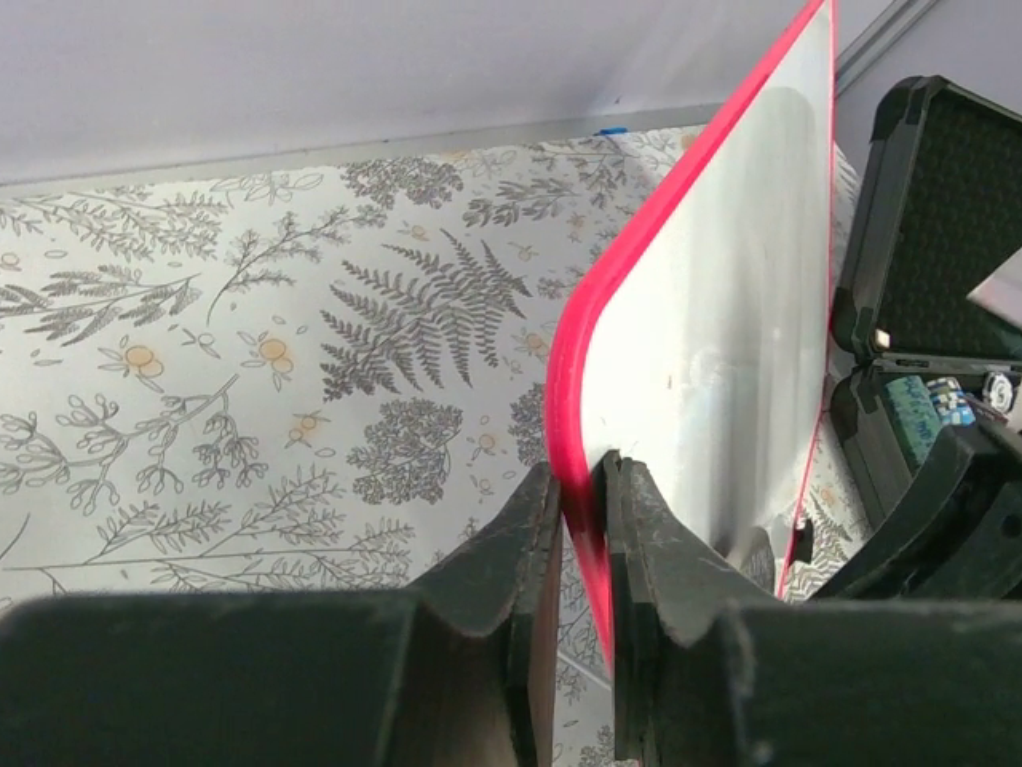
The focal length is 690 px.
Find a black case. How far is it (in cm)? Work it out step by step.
Position in the image: (981, 184)
Edges: (869, 517), (1008, 111)
Size in pixels = sqrt((1008 - 869)**2 + (517 - 111)**2) = 429 px
Actual size ~ 35.0 cm
Depth = focal length * actual size / size in pixels = 690 * 35.0 / 429 = 56.3 cm
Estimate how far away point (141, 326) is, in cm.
32.2
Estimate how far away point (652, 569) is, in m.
0.088
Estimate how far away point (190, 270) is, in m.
0.346
